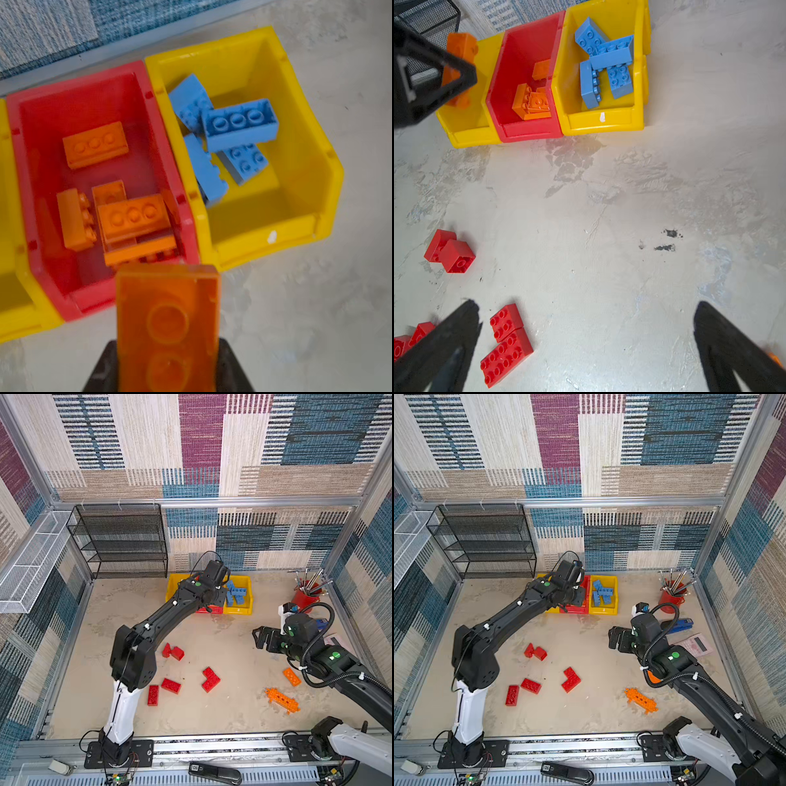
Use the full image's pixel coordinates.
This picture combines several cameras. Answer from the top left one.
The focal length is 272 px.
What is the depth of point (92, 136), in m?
0.285
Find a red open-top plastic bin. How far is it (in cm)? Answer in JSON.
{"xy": [82, 80], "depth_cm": 23.2}
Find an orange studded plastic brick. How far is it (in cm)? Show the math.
Pixel: (169, 382)
Opposite edges: (117, 354), (217, 355)
Size in the image = sqrt((217 - 117)^2 + (355 - 354)^2) = 100 px
True size: about 2.9 cm
Distance = focal length * true size / size in the image = 272 * 2.9 / 100 = 7.9 cm
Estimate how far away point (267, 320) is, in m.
0.254
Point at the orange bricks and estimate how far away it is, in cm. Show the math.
Pixel: (93, 144)
Opposite edges: (66, 155), (124, 136)
Size in the image = sqrt((124 - 66)^2 + (155 - 136)^2) = 61 px
True size: about 6.3 cm
Distance = focal length * true size / size in the image = 272 * 6.3 / 61 = 28.1 cm
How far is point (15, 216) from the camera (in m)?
0.201
